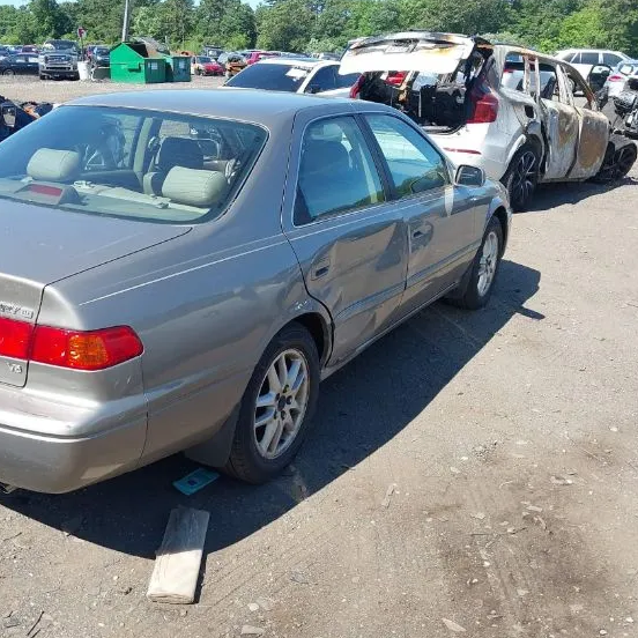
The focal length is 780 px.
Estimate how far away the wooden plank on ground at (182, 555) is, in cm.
291.2
